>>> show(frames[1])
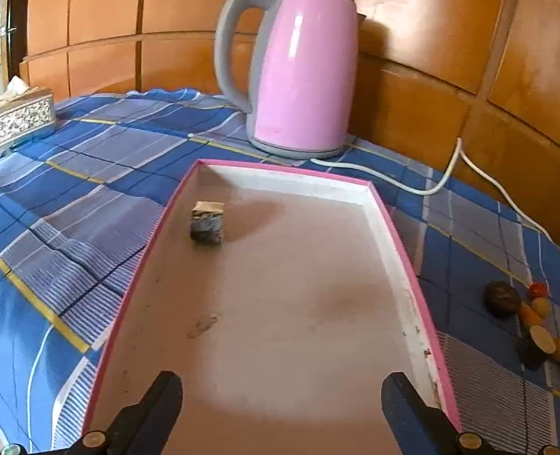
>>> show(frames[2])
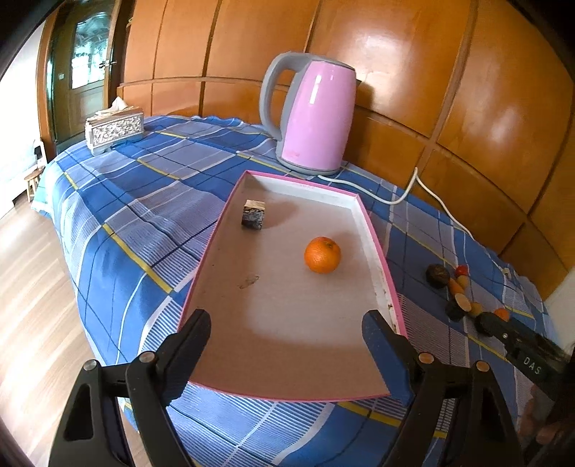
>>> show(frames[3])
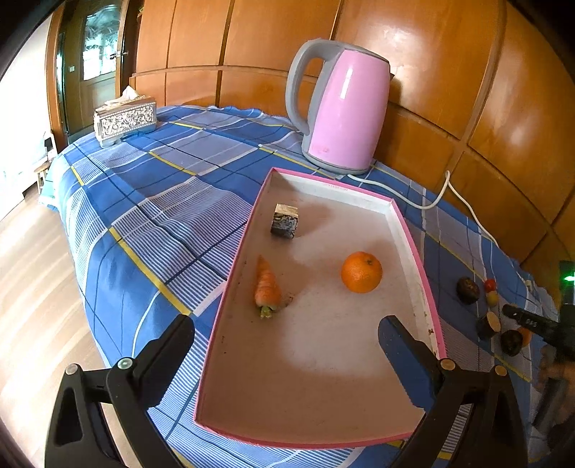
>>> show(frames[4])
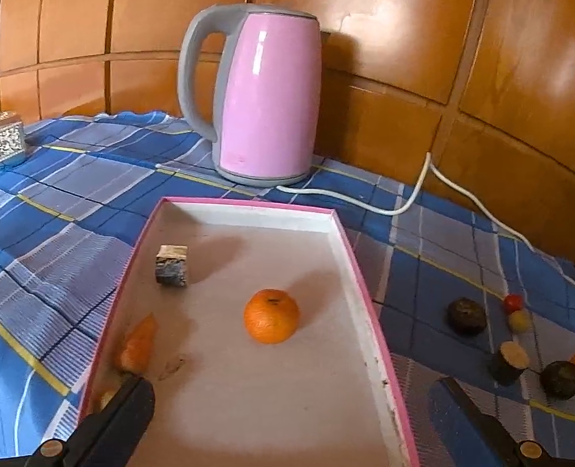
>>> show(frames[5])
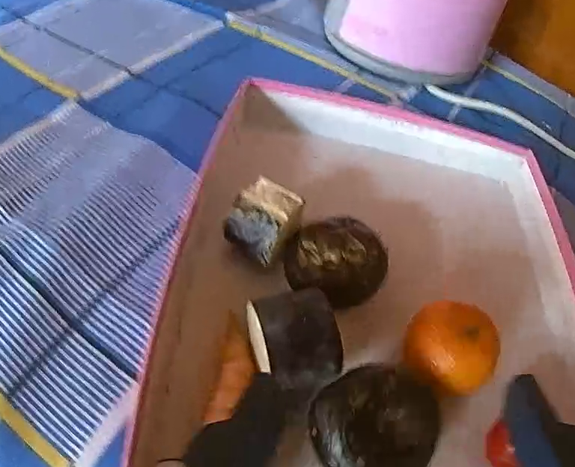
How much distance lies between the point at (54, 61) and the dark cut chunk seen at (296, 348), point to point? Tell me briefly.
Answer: ~11.7 inches
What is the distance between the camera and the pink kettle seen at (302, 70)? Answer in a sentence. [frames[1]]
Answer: The camera is 14.1 inches from the pink kettle seen at (302, 70).
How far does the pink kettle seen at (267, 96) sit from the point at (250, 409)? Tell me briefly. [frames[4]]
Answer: Estimated: 13.4 inches.
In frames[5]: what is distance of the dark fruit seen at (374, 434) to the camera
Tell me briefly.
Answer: About 5.1 inches from the camera.
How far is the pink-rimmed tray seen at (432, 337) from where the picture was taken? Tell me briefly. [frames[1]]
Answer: Maybe 6.7 inches.
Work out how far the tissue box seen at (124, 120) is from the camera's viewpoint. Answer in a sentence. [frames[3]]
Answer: The tissue box seen at (124, 120) sits about 14.1 inches away.
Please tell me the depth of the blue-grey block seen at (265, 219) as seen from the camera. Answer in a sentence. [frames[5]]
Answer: Its depth is about 7.4 inches.
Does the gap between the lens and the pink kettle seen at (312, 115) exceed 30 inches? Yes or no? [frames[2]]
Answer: no
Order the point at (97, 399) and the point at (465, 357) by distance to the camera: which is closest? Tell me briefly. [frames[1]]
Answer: Should be the point at (97, 399).
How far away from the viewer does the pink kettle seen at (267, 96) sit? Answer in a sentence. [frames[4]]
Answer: I'd say 14.9 inches.
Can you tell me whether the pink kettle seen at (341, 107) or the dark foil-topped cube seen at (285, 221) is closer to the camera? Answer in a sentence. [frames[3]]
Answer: The nearer one is the dark foil-topped cube.
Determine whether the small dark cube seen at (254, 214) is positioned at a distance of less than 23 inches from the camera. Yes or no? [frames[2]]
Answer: yes
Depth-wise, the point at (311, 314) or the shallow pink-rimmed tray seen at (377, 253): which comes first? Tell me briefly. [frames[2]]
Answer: Going with the point at (311, 314).
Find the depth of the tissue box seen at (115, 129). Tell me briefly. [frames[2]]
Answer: Close to 14.9 inches.
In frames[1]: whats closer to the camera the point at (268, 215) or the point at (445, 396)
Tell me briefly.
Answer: The point at (445, 396), it seems.
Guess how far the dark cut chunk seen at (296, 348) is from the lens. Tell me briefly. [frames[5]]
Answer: Close to 5.9 inches.
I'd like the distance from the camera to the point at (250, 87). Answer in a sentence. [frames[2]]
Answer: The depth is 21.7 inches.
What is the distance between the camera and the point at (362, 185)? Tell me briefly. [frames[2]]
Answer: Roughly 17.4 inches.
